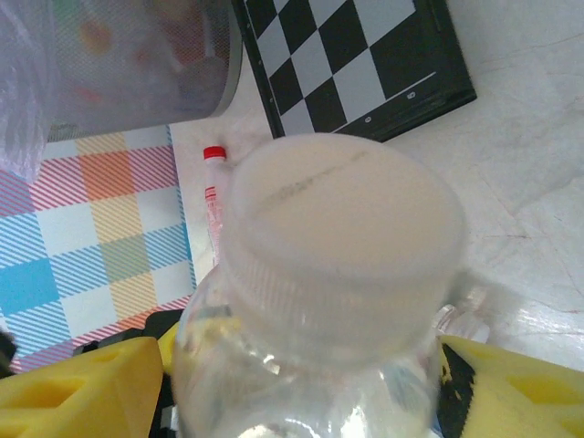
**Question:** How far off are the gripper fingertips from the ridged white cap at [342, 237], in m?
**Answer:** The ridged white cap at [342, 237] is 0.038 m away.

